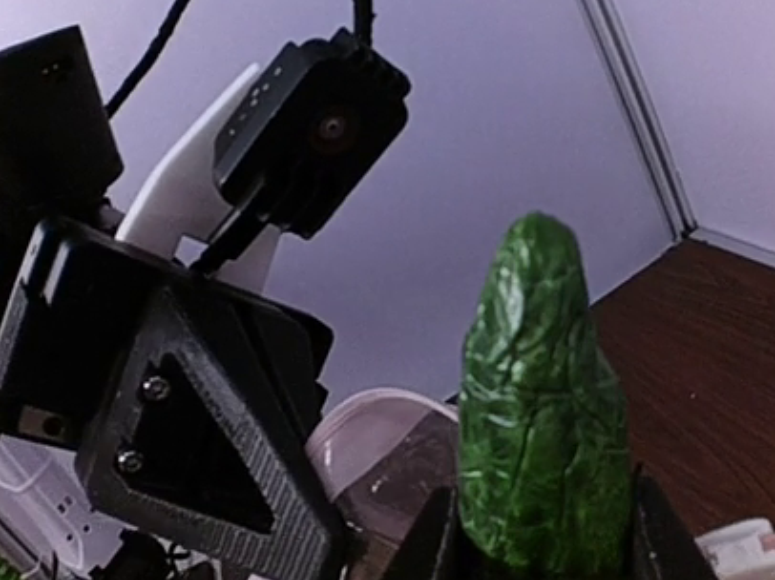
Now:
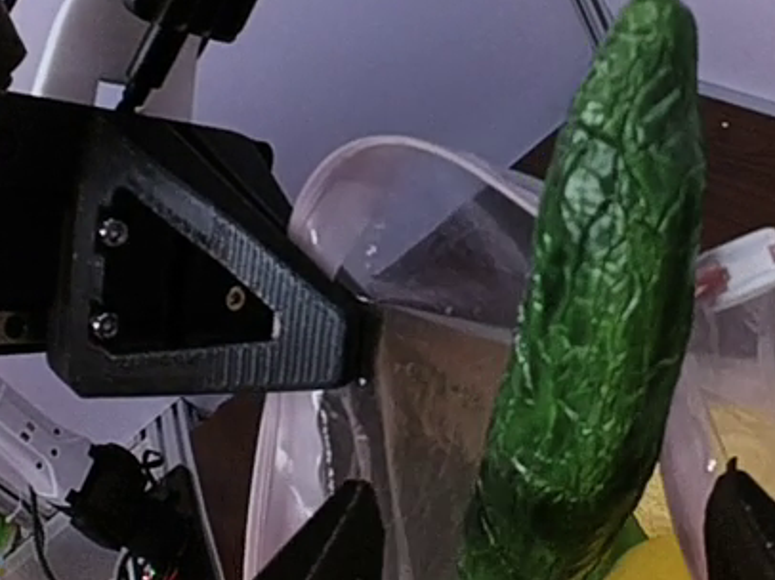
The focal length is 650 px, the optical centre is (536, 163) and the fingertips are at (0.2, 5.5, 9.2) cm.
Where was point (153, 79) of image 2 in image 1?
[230, 252]
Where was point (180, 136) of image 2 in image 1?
[238, 320]
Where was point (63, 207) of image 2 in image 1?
[119, 346]
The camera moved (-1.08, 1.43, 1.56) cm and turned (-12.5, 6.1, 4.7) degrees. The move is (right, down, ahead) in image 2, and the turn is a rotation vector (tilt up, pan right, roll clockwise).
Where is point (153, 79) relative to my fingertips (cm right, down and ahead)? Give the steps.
Match in image 1: (230, 252)
Lens distortion: too large to triangulate
Estimated depth ≈ 14.9 cm
Right of the camera ≈ -10.1 cm
Down from the camera ≈ -2.2 cm
Offset = (right, down, depth) − fingertips = (-10.1, -2.2, 14.9) − (0.2, 5.5, 9.2) = (-10.3, -7.7, 5.7) cm
If I closed now, would that point be between the fingertips? no
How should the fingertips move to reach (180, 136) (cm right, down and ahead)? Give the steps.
Match in image 1: (238, 320)
Lens distortion: too large to triangulate
Estimated depth ≈ 13.8 cm
Right of the camera ≈ -8.5 cm
Down from the camera ≈ -0.6 cm
Offset = (right, down, depth) − fingertips = (-8.5, -0.6, 13.8) − (0.2, 5.5, 9.2) = (-8.7, -6.1, 4.6) cm
If I closed now, would that point be between the fingertips? no
